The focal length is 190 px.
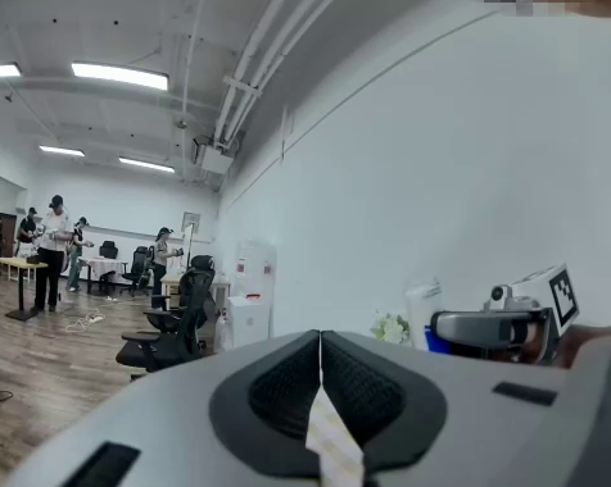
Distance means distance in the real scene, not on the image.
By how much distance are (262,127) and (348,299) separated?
2.59m

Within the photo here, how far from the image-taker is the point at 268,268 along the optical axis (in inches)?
60.11

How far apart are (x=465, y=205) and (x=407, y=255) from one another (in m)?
0.25

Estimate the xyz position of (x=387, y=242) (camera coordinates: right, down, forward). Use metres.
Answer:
(0.309, -0.002, 0.700)

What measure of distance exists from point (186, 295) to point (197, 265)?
1082 mm

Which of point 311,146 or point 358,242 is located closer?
point 358,242

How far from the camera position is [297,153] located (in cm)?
144.1

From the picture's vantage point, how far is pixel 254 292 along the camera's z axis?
4.794 ft

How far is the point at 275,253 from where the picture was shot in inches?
60.61

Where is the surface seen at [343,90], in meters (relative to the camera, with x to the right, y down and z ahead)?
(0.233, -0.979, 1.023)

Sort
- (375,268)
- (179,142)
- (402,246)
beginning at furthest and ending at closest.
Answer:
(179,142) > (375,268) > (402,246)

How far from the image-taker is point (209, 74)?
2.00 m

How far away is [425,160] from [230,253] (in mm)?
2998

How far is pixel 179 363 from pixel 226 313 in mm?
530

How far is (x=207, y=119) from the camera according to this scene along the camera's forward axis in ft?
9.04

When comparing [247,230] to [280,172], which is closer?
[280,172]

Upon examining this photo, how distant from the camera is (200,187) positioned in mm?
4968

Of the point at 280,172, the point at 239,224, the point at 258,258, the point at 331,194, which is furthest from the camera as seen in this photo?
the point at 239,224

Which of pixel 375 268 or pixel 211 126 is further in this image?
pixel 211 126

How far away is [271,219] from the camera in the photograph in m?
1.70

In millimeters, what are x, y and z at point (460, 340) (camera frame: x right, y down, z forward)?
(123, 79, 121)

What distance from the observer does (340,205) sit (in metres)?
0.95

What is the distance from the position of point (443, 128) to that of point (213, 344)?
2763mm
